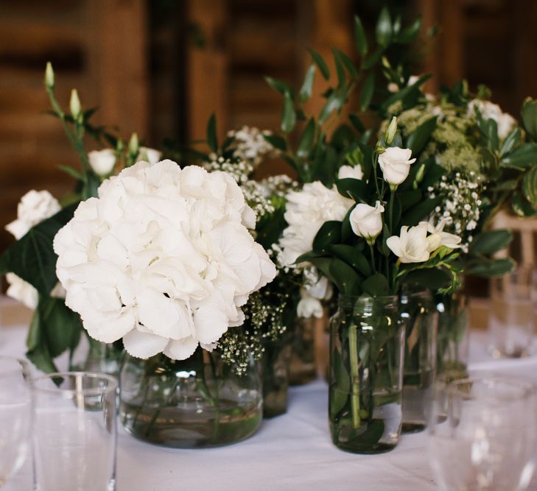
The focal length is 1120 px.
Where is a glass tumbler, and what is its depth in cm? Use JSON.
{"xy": [512, 313], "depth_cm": 129.5}
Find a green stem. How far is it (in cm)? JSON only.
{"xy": [354, 376], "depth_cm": 95.5}
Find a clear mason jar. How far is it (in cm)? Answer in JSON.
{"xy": [365, 374], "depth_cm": 95.4}
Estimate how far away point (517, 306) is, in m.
1.299
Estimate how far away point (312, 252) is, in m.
0.966
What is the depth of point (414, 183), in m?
0.962
